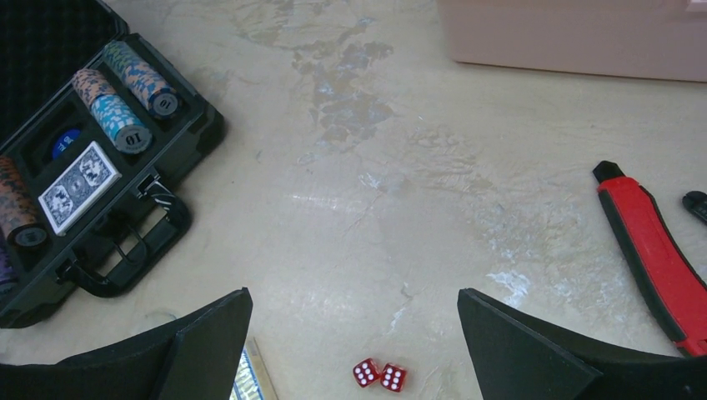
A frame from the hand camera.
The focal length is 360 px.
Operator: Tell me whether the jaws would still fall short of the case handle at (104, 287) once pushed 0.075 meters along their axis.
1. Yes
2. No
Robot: 1
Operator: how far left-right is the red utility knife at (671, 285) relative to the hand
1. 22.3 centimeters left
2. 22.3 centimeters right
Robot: 2
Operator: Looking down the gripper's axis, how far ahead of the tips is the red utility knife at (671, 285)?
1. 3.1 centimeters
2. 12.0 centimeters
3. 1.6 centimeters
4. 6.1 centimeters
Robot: 4
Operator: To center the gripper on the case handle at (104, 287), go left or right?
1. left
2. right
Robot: 1
